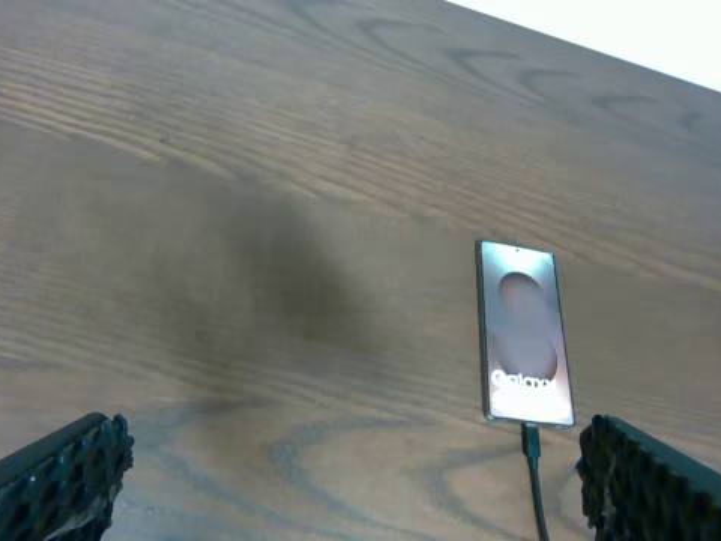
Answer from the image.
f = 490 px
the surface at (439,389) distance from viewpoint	386 mm
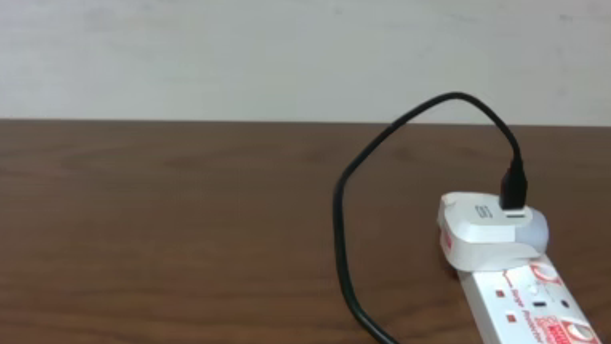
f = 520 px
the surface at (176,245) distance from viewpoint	409 mm
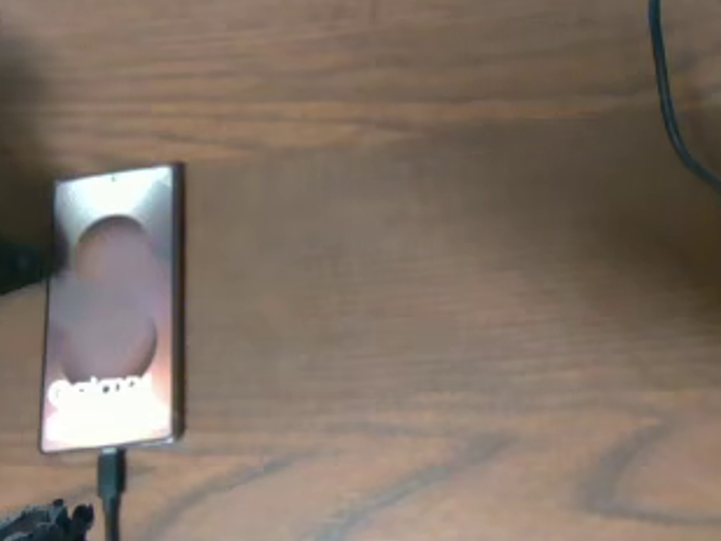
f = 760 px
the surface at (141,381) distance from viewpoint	421 mm
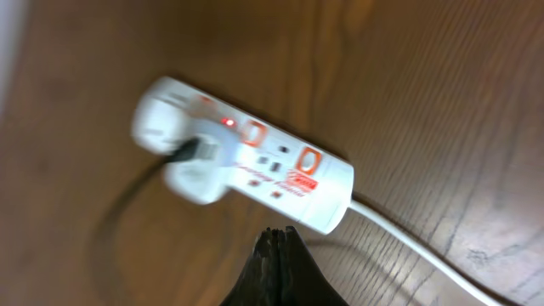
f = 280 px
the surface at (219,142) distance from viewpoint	223 mm
